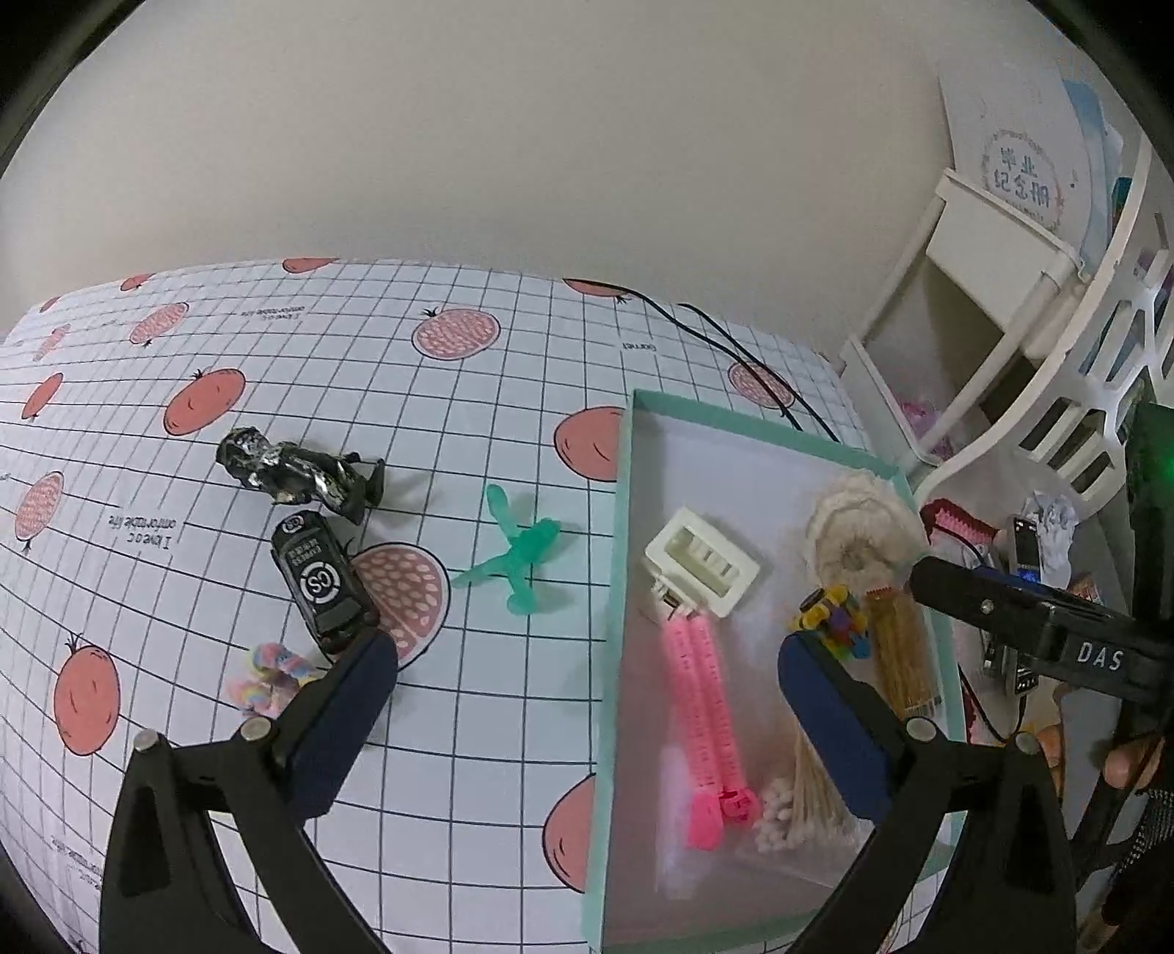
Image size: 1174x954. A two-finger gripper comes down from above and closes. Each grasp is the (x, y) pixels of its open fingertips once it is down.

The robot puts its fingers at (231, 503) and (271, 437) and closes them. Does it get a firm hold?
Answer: Yes

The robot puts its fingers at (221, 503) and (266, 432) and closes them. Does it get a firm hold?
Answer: Yes

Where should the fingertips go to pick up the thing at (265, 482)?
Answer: [[239, 536], [299, 432]]

